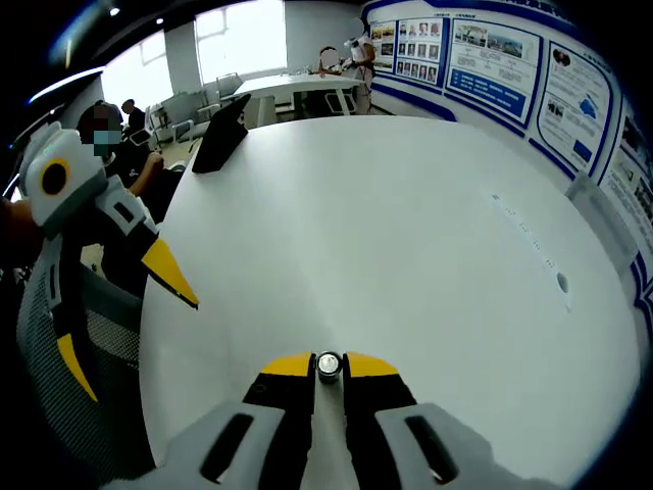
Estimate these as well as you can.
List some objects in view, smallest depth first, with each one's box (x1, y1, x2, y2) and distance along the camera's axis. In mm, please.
white desk: [141, 116, 639, 484]; 233 mm
black tablet: [192, 94, 251, 174]; 392 mm
white desk: [234, 75, 362, 127]; 1354 mm
gray office chair: [324, 91, 356, 114]; 1872 mm
gray office chair: [216, 72, 244, 103]; 2650 mm

